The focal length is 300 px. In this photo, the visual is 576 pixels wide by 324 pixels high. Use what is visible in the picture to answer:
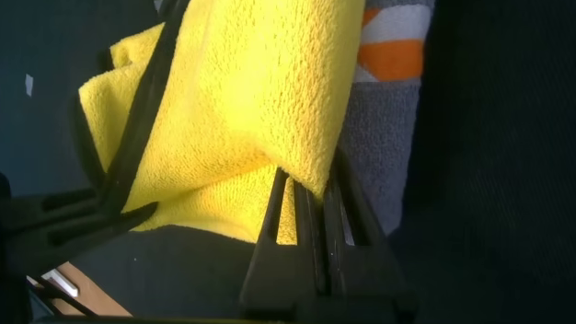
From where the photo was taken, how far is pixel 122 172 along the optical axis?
170 mm

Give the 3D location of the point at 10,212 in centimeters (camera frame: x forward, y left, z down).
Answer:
(17.3, 16.3, 2.9)

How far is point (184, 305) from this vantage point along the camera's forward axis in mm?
290

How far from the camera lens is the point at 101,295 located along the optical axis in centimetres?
36.1

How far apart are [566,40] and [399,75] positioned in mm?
78

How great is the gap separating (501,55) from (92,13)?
0.339 meters

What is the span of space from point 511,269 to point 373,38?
0.143 m

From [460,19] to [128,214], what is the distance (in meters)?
0.223

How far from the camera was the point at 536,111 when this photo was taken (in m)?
0.145

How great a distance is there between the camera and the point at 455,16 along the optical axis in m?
0.155

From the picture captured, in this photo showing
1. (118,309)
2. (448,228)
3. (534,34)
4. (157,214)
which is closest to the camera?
(534,34)

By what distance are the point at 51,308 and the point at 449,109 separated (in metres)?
0.567

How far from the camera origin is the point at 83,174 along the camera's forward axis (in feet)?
1.106

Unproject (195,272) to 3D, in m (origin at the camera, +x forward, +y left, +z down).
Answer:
(0.275, 0.086, 0.103)

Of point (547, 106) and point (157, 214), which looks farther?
point (157, 214)

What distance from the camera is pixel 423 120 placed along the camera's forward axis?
170 millimetres

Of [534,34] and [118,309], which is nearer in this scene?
[534,34]

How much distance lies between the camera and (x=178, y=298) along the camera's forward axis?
0.958 feet

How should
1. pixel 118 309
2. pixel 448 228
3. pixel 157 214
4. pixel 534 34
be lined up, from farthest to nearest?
pixel 118 309 → pixel 157 214 → pixel 448 228 → pixel 534 34

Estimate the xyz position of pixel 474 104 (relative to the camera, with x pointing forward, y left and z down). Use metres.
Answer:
(0.157, -0.099, -0.030)

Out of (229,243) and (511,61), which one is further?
(229,243)

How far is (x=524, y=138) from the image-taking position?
0.489 feet

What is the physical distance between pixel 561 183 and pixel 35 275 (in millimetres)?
287
